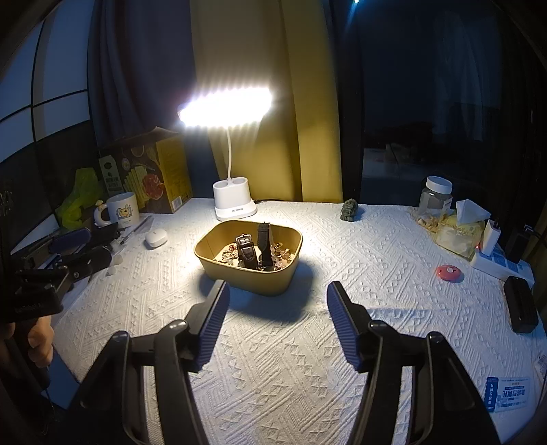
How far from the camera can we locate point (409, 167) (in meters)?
0.473

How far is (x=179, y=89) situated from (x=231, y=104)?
344 mm

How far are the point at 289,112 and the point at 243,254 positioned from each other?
14.20 inches

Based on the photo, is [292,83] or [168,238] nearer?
[292,83]

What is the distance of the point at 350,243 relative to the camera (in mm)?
389

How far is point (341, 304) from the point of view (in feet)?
0.292

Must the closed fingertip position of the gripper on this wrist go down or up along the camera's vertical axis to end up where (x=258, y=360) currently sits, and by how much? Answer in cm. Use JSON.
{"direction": "down", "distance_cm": 12.0}

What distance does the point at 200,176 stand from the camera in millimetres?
624

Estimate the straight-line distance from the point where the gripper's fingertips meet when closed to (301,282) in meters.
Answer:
0.199

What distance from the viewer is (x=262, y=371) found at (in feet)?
0.661

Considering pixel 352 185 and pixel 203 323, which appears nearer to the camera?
pixel 203 323

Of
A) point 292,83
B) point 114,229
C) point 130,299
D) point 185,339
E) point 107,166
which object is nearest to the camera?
point 185,339

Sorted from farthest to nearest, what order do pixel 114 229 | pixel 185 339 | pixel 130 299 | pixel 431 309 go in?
1. pixel 114 229
2. pixel 130 299
3. pixel 431 309
4. pixel 185 339

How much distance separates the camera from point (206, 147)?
573 mm

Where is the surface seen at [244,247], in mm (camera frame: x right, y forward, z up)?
(-47, 299, -26)

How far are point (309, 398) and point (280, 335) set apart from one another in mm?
92

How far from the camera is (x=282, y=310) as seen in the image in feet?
0.910

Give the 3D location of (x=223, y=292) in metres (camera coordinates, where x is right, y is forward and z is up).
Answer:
(-0.027, 0.101, -0.032)

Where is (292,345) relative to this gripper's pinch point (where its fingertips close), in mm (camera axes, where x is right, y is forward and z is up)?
(18, 100, -106)

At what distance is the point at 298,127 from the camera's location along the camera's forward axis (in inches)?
17.65

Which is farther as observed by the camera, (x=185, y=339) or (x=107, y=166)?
(x=107, y=166)

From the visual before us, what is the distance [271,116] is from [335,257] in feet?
1.168

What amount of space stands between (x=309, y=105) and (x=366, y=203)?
30.8 centimetres

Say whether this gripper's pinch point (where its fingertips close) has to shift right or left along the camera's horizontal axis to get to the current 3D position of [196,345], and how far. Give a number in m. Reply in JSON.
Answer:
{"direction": "left", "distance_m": 0.032}

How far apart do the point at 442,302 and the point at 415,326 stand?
7.4 cm

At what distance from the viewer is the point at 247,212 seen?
51.1 centimetres

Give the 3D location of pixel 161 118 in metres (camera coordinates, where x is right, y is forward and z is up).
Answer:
(-0.365, 0.519, 0.349)
